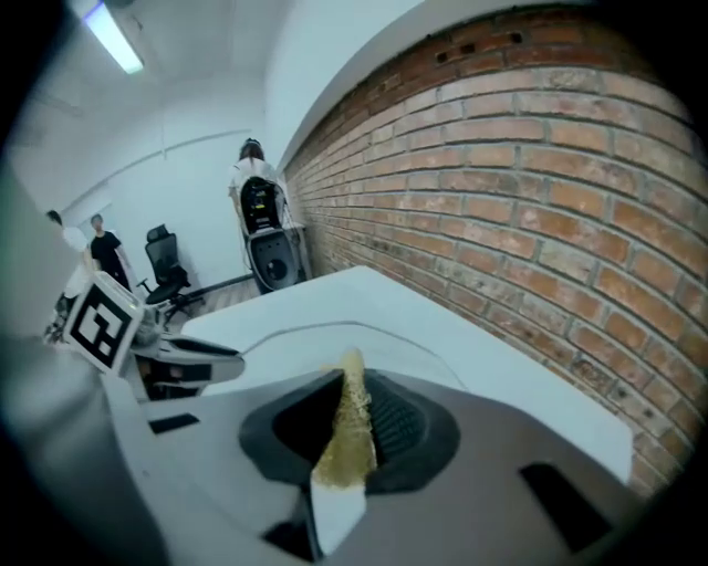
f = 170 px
In the actual world, the point at <472, 283> is how far from the point at <277, 401>? Use centimeters. Format: JSON
=> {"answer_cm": 45.7}
From the camera's point of view, is the point at <268, 295> more than 70cm away? Format: JSON
=> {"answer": false}
What's the z-distance of the point at <277, 401> from the camera? Use centimeters. Format: JSON
=> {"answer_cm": 6.2}
How far is the point at <323, 168> from me, looking through this camera? Use centimeters. Format: JSON
=> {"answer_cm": 87.9}
Depth to the point at <472, 283>, please. Use centimeters. Format: JSON
=> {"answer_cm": 37.3}
